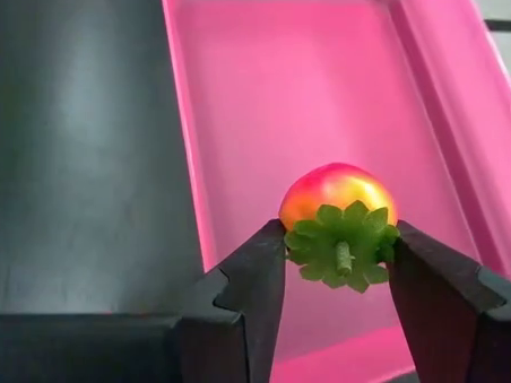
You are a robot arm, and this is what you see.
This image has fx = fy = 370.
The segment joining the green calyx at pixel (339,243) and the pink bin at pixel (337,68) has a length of 194 millimeters.
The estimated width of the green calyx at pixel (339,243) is 27 millimeters.
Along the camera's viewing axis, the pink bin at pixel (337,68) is 264 millimeters out.
